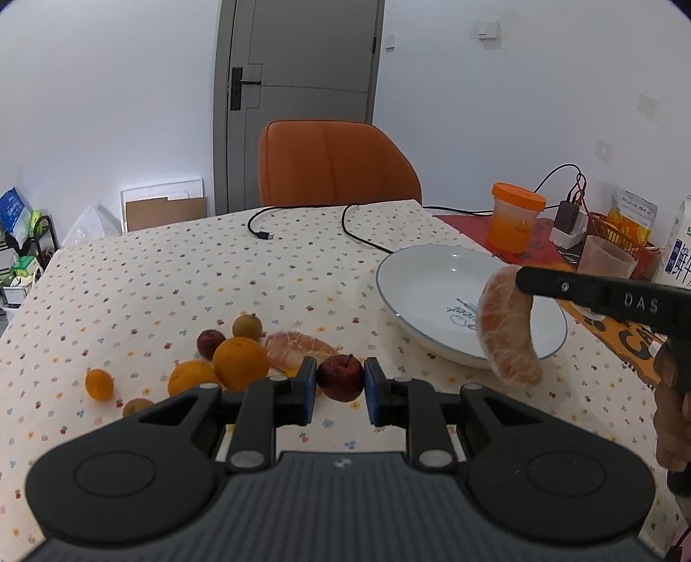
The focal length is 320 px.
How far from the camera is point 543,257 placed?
20.64 inches

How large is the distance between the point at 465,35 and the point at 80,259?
1423mm

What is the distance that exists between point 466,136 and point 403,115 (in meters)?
0.466

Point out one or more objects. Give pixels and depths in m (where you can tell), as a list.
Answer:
- dark red apple (341,377): 0.138 m
- white bowl (415,277): 0.359 m
- black cable (265,235)
- whole curved segment (510,329): 0.179 m
- brownish round fruit (247,327): 0.262 m
- orange chair (337,169): 0.749 m

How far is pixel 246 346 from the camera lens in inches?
8.69

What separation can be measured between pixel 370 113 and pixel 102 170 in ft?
5.011

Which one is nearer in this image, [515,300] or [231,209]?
[515,300]

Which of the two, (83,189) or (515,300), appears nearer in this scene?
(515,300)

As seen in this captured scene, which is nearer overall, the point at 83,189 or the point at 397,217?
the point at 397,217

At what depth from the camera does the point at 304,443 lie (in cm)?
19.5

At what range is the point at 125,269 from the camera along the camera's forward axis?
1.160 feet

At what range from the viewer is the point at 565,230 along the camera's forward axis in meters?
0.581

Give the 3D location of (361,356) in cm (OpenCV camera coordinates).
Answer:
(1.5, 5.7, 27.0)

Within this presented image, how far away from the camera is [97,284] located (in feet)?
1.037

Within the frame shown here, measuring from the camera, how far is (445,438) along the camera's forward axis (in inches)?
2.65

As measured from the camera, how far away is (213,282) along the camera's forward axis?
0.346 meters

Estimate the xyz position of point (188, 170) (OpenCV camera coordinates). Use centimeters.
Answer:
(-80.7, -61.8, 145.9)

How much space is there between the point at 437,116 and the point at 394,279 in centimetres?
121.5
